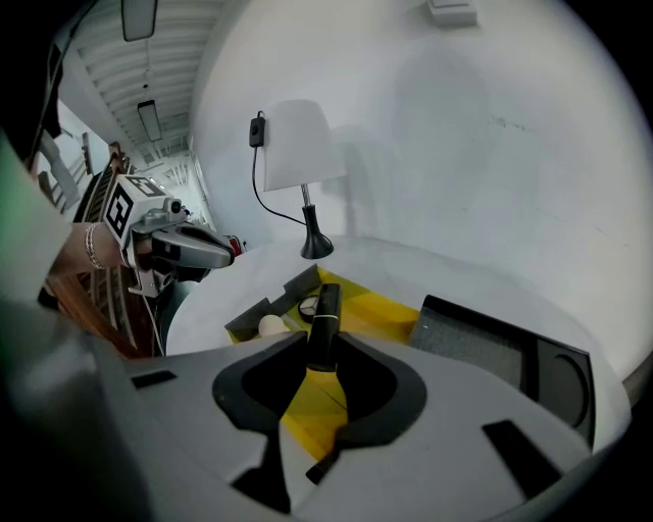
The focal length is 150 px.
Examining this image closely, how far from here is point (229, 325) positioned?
0.639 ft

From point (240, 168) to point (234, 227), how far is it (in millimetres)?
1031

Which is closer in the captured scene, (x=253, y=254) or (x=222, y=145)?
(x=253, y=254)

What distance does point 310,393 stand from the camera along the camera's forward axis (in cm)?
15.1

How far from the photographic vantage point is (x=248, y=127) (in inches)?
24.91

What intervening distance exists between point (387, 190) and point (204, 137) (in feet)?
7.285

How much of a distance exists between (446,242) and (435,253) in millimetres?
42

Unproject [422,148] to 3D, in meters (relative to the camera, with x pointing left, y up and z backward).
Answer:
(-0.215, 0.239, -0.259)

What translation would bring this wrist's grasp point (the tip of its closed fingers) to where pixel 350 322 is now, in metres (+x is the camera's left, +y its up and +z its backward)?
(-0.048, -0.051, -0.125)

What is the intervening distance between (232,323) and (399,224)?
43.5 cm

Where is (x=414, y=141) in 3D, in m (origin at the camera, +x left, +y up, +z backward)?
(-0.200, 0.258, -0.263)

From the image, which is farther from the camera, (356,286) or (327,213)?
(327,213)

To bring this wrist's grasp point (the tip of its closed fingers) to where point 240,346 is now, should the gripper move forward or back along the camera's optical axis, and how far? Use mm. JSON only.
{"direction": "back", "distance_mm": 34}

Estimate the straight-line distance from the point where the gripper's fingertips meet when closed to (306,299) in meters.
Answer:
0.165

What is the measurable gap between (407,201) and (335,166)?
20.2 cm

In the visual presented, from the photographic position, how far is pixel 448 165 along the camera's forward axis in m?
0.241

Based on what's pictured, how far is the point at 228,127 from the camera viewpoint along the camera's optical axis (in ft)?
2.581

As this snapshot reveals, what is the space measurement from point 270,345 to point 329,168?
0.297 meters

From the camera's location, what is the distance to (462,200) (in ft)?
0.829

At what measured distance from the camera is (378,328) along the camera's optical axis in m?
0.213

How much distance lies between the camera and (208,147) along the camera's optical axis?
1274mm

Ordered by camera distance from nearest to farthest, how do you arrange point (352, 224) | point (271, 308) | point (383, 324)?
1. point (383, 324)
2. point (271, 308)
3. point (352, 224)

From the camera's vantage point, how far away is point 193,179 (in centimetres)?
283.4

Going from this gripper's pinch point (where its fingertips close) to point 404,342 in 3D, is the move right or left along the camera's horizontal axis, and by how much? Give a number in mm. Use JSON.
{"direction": "right", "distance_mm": 119}

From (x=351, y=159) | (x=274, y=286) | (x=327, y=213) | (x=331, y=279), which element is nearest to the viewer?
(x=331, y=279)

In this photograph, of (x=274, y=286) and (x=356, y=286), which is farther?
(x=274, y=286)

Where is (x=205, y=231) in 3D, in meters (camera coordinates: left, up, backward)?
(0.169, 0.036, -0.185)
